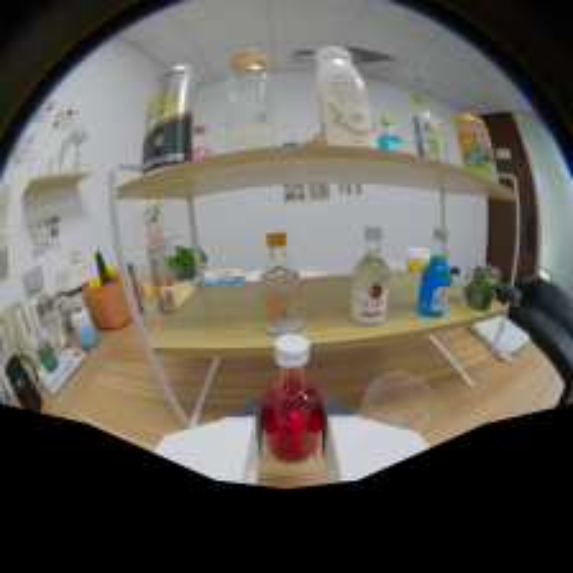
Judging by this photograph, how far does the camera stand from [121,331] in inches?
21.29

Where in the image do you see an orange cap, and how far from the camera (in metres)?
(277,239), 0.194 metres

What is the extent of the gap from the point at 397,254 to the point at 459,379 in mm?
1961

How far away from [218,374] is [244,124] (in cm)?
39.5

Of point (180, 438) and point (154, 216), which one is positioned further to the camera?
point (154, 216)

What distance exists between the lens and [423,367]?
0.345 m

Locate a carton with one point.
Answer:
(474, 141)

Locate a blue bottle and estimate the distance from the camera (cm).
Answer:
[436,282], 20.2 cm

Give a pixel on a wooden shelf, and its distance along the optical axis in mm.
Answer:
(231,336), 221 mm

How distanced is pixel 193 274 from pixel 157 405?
1.100 m

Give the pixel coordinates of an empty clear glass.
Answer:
(400, 400)

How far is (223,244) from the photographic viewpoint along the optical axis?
6.424 ft

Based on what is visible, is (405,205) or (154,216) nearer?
(154,216)

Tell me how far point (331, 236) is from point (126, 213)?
1.643 meters

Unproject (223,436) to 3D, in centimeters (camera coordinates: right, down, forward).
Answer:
(-2.6, 6.1, 7.5)

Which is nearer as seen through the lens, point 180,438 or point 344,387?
point 180,438

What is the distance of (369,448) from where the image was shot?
6.0cm

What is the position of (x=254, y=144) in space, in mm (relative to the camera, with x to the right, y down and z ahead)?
(-27, -122, 160)

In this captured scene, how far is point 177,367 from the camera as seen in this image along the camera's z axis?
40.4 cm

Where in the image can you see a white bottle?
[344,95]

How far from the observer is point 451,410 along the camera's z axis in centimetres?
23.1

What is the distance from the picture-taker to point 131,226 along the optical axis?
1.073 m

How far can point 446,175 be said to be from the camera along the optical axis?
0.506 ft
